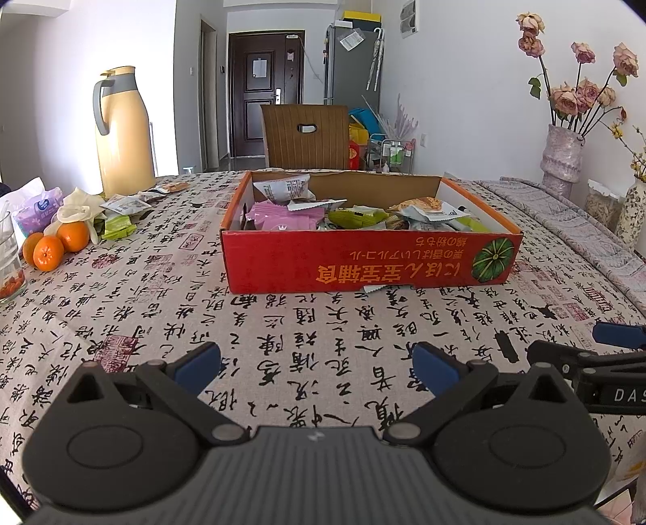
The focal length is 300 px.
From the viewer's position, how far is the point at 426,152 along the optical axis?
1.83m

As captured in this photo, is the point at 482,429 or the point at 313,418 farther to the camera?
the point at 313,418

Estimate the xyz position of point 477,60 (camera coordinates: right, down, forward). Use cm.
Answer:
(78.2, -102.3, 105.4)

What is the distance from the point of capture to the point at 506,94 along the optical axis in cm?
92.3

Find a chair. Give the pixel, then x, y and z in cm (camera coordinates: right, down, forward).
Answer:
(305,135), at (-5.0, -56.8, 119.0)

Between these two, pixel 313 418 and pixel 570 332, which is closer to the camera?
pixel 313 418

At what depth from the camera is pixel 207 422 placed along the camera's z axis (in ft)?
0.20

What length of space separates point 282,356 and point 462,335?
161mm

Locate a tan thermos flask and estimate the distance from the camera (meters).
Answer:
(123, 129), 0.504 meters

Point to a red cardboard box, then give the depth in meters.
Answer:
(372, 263), 0.282 meters

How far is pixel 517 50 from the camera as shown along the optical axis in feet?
2.49

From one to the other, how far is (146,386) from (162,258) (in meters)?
0.32

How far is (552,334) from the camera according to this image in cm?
24.0

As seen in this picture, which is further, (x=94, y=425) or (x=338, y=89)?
(x=338, y=89)

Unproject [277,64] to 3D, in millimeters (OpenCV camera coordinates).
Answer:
(-601, -3143, 3824)

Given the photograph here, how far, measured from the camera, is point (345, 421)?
0.18 m

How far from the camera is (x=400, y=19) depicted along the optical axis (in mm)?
1843

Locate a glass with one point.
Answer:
(8, 263)

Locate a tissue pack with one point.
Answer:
[38, 210]

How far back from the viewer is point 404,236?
0.878 feet

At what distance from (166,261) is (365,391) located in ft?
0.91

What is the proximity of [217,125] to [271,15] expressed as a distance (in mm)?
2007
